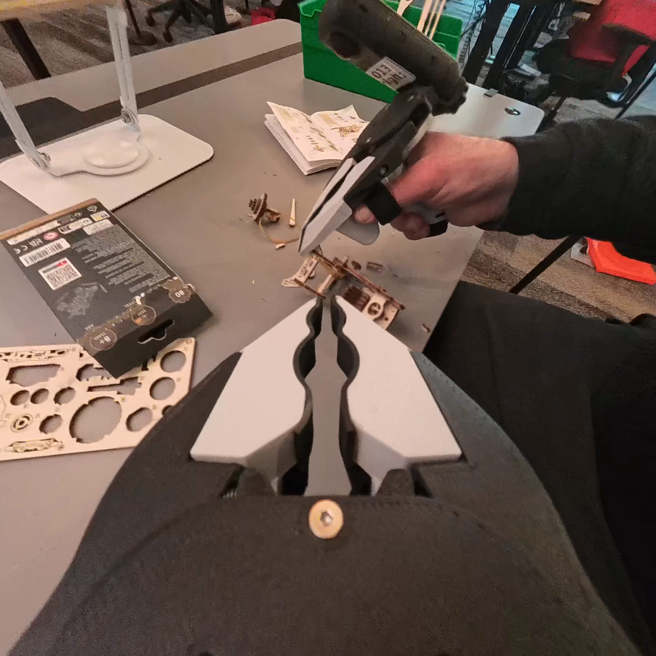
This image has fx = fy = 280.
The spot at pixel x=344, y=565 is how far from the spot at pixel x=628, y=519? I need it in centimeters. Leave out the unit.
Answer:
28.5
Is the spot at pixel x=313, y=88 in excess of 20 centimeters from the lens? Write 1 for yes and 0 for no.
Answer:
1
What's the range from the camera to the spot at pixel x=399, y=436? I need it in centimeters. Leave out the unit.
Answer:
6.8
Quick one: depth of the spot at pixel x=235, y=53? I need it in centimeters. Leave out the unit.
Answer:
61.7
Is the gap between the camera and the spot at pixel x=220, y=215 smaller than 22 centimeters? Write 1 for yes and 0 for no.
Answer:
0
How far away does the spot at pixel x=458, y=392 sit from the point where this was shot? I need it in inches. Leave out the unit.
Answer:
3.1
